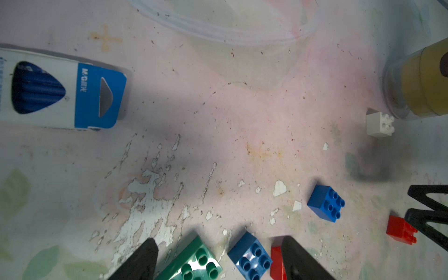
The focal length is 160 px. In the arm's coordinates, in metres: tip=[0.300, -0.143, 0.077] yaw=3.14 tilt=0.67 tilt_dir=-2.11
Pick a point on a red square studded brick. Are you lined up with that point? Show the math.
Red square studded brick: pixel (275, 264)
Spot straight below the gripper: (194, 210)
Error right in the image: about 0.089 m
Error up in the image: about -0.061 m
Image right, in the arm's axes = (cos(yaw), sin(yaw)) = (cos(3.14), sin(3.14)) = (-1.000, 0.002)
Image up, in the arm's axes = (-sin(yaw), cos(yaw)) = (-0.002, -1.000)
Move = error right * image right + error up * image up = 0.089 * (-1.000, 0.002) + (-0.061) * (-0.002, -1.000) = (-0.089, 0.061) m
Goal = tip + move = (0.300, -0.143) + (-0.089, 0.061) = (0.211, -0.082) m
Length of the move = sqrt((-0.089)^2 + 0.061^2) = 0.108 m
Lined up (within 0.02 m)? 0.108 >= 0.02, so no
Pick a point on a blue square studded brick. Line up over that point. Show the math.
Blue square studded brick: pixel (250, 257)
Spot straight below the gripper: (194, 210)
Error right in the image: about 0.051 m
Error up in the image: about -0.041 m
Image right, in the arm's axes = (cos(yaw), sin(yaw)) = (cos(3.14), sin(3.14)) = (-1.000, 0.002)
Image up, in the arm's axes = (-sin(yaw), cos(yaw)) = (-0.002, -1.000)
Move = error right * image right + error up * image up = 0.051 * (-1.000, 0.002) + (-0.041) * (-0.002, -1.000) = (-0.051, 0.041) m
Goal = tip + move = (0.300, -0.143) + (-0.051, 0.041) = (0.249, -0.102) m
Length of the move = sqrt((-0.051)^2 + 0.041^2) = 0.065 m
Lined up already (within 0.02 m)? 0.065 >= 0.02, so no
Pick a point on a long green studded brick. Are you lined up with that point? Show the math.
Long green studded brick: pixel (193, 262)
Spot straight below the gripper: (194, 210)
Error right in the image: about -0.004 m
Error up in the image: about -0.036 m
Image right, in the arm's axes = (cos(yaw), sin(yaw)) = (cos(3.14), sin(3.14)) = (-1.000, 0.002)
Image up, in the arm's axes = (-sin(yaw), cos(yaw)) = (-0.002, -1.000)
Move = error right * image right + error up * image up = -0.004 * (-1.000, 0.002) + (-0.036) * (-0.002, -1.000) = (0.004, 0.036) m
Goal = tip + move = (0.300, -0.143) + (0.004, 0.036) = (0.304, -0.107) m
Length of the move = sqrt(0.004^2 + 0.036^2) = 0.036 m
Lined up (within 0.02 m)? 0.036 >= 0.02, so no
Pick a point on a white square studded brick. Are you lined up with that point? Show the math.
White square studded brick: pixel (379, 123)
Spot straight below the gripper: (194, 210)
Error right in the image: about 0.293 m
Error up in the image: about 0.102 m
Image right, in the arm's axes = (cos(yaw), sin(yaw)) = (cos(3.14), sin(3.14)) = (-1.000, 0.002)
Image up, in the arm's axes = (-sin(yaw), cos(yaw)) = (-0.002, -1.000)
Move = error right * image right + error up * image up = 0.293 * (-1.000, 0.002) + 0.102 * (-0.002, -1.000) = (-0.293, -0.101) m
Goal = tip + move = (0.300, -0.143) + (-0.293, -0.101) = (0.007, -0.244) m
Length of the move = sqrt((-0.293)^2 + (-0.101)^2) = 0.310 m
Lined up (within 0.02 m)? 0.310 >= 0.02, so no
